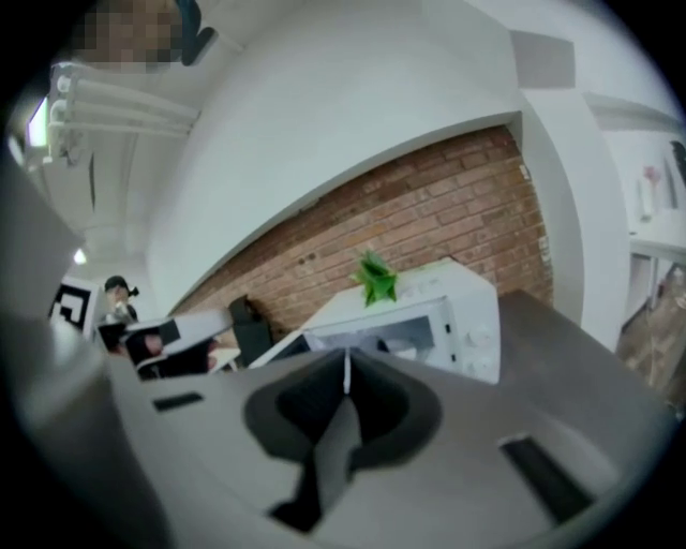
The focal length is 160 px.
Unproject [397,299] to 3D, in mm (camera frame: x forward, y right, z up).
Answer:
(330, 107, -58)

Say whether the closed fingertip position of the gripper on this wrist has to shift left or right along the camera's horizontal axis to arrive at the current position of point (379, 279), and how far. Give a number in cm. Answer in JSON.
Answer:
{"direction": "right", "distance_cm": 8.5}

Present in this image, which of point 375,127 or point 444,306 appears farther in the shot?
point 375,127

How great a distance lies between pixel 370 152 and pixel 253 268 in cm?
90.7

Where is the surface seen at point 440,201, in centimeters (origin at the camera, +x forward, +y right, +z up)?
(54.2, 36.1, 27.5)

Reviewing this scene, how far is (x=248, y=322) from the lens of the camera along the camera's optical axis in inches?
35.23

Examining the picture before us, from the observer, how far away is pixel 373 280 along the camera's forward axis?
37.5cm

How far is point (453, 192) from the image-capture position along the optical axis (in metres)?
0.516

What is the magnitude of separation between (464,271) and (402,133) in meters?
0.476

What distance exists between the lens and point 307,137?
0.525 meters

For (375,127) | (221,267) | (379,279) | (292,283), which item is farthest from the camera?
(221,267)

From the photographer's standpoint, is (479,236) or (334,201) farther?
(334,201)

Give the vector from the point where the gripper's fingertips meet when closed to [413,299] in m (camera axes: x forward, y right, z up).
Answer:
(0.195, 0.139, -0.001)

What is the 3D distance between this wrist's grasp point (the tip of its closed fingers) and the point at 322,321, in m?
0.299

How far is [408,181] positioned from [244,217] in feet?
2.548

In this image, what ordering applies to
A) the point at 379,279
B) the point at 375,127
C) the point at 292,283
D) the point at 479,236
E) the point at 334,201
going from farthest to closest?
the point at 292,283
the point at 334,201
the point at 479,236
the point at 375,127
the point at 379,279

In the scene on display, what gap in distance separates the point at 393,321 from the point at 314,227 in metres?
0.584

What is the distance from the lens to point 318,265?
774mm

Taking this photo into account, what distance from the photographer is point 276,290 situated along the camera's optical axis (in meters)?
0.911

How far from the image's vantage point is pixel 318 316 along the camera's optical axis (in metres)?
0.437

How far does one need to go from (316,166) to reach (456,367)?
750 millimetres

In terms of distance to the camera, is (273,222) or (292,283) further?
(292,283)

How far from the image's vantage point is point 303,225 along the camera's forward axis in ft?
2.485

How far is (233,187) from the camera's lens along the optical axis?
708 millimetres

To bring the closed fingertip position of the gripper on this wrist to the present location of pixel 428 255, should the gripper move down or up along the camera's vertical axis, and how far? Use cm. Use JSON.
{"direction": "up", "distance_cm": 11.9}

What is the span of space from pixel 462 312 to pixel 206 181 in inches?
56.52

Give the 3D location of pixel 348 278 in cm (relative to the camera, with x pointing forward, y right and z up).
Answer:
(73.3, 1.2, -2.7)
